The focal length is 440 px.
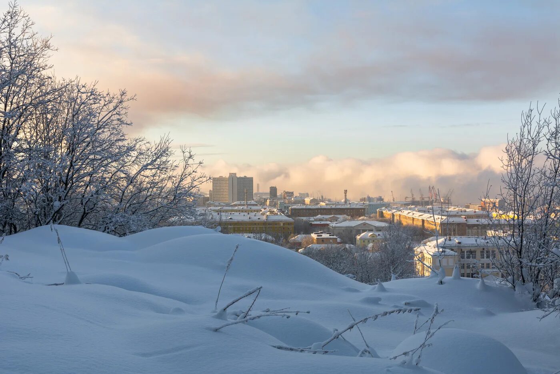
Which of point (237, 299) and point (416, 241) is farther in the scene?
point (416, 241)

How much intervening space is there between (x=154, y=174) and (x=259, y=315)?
12.2 m

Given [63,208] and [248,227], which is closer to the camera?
[63,208]

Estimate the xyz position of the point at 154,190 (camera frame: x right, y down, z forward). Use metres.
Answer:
(-4.26, 0.11, 14.84)

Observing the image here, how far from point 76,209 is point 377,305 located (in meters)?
10.3

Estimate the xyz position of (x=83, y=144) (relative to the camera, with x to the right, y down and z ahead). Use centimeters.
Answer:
(-577, -126, 1288)

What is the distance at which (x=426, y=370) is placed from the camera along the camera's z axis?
2.86 metres

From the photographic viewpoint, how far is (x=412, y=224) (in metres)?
77.1

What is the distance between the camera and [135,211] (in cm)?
1426

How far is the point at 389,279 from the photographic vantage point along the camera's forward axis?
34188mm

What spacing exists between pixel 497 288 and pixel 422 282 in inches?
54.3

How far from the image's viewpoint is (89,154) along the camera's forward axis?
12.6 metres

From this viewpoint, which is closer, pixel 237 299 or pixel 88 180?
pixel 237 299

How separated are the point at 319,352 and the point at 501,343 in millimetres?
2006

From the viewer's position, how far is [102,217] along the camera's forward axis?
534 inches

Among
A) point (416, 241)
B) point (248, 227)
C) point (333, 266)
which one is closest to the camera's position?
point (333, 266)

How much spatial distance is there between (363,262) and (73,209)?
2507 centimetres

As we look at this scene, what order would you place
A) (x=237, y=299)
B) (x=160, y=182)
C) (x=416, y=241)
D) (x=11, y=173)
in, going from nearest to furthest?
(x=237, y=299) → (x=11, y=173) → (x=160, y=182) → (x=416, y=241)

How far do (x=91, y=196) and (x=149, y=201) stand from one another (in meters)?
2.30

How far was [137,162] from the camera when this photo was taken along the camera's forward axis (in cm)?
1409

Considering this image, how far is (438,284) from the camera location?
7.95 m

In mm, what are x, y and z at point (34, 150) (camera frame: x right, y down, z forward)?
(-6476, -959, 11555)

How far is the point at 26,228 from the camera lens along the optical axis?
12453mm
